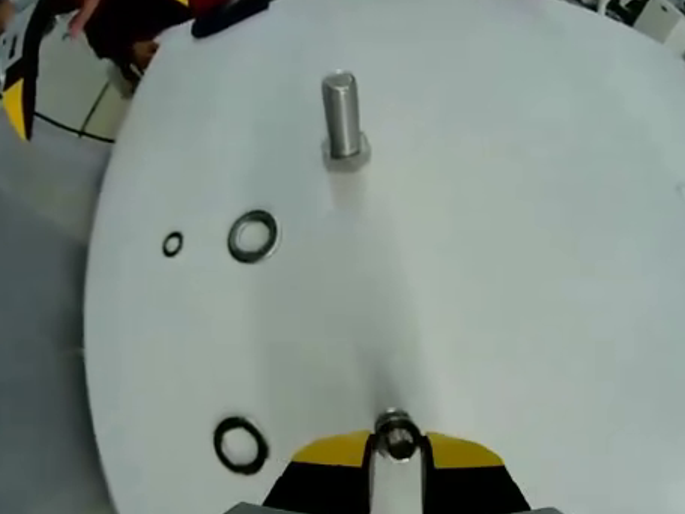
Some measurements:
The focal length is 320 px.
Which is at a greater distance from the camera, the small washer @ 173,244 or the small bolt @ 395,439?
It would be the small washer.
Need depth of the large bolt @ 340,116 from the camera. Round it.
It's 7in away.
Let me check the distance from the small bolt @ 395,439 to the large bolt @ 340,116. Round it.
About 6in.
